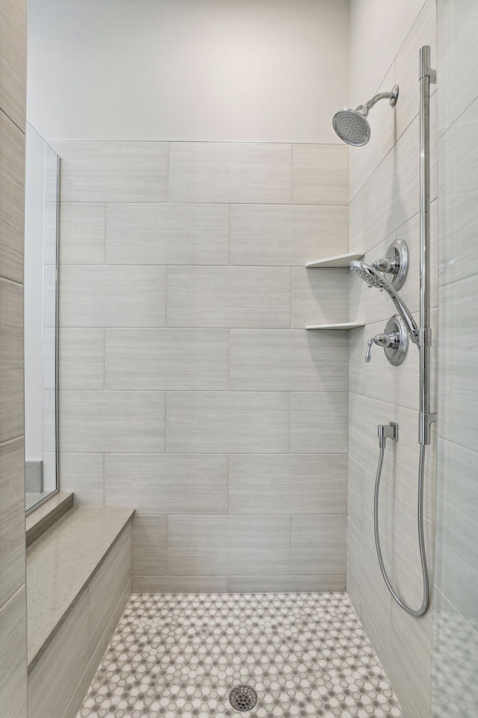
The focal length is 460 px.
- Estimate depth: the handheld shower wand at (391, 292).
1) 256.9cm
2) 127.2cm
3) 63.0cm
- 2) 127.2cm
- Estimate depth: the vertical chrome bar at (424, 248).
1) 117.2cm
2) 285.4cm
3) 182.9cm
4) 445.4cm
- 1) 117.2cm
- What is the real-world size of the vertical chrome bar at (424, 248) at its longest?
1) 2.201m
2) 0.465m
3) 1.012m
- 3) 1.012m
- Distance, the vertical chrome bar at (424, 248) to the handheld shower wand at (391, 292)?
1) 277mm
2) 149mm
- 2) 149mm
